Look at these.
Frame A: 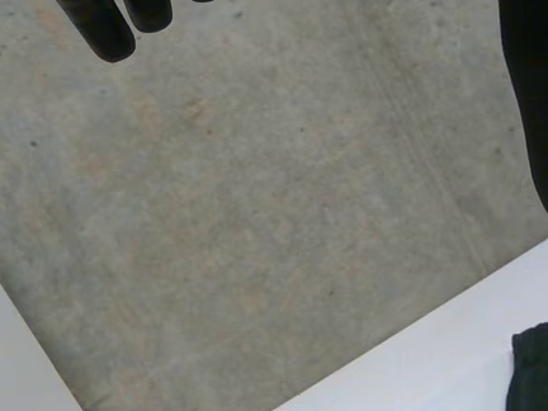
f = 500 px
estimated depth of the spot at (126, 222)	656 mm
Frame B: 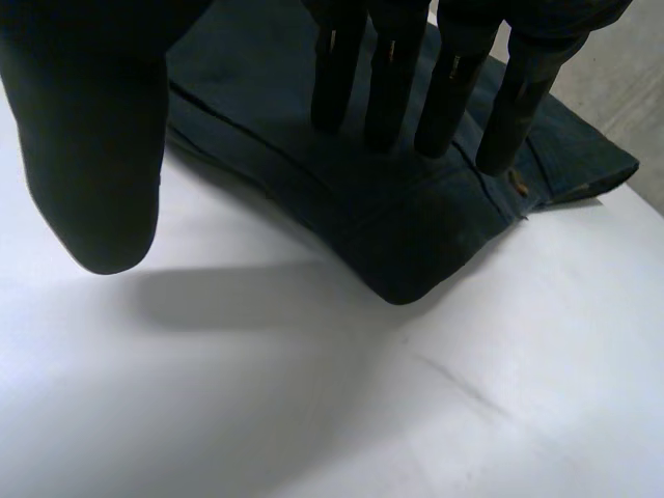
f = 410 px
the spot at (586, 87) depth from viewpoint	574 mm
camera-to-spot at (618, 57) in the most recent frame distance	541 mm
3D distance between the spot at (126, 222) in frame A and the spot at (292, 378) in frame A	312 mm
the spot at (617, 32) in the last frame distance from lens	540 mm
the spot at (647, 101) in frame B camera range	519 mm
